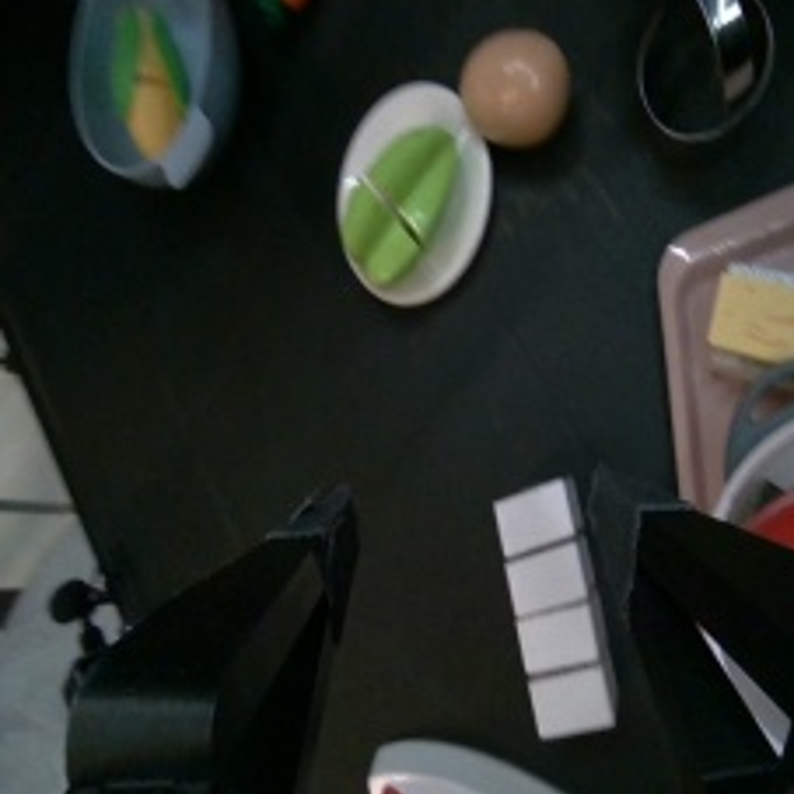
Q1. Suppose the gripper picks items starting from the bottom of the frame and working up. Which of the orange ball or the white sushi roll does it pick second?
A1. the orange ball

Q2. Would panning the wrist camera slightly right bring the pink tray at (785,246) nearer the image centre?
A2. yes

